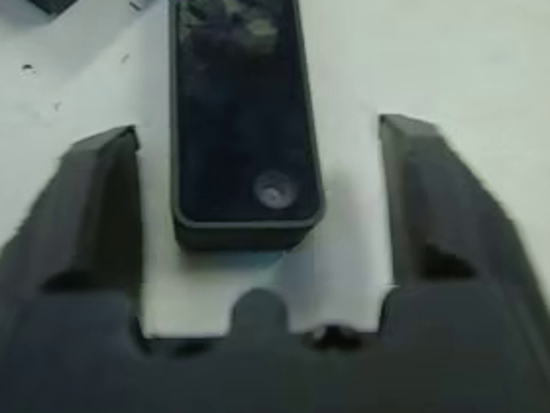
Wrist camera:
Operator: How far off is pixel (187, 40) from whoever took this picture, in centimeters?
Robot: 10.9 centimeters
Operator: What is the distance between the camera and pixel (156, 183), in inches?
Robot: 4.5 inches
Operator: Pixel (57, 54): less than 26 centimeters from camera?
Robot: yes
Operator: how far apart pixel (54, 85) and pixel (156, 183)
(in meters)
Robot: 0.030 meters
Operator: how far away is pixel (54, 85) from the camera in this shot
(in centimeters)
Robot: 11.8 centimeters
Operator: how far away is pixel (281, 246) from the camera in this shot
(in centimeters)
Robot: 10.9 centimeters
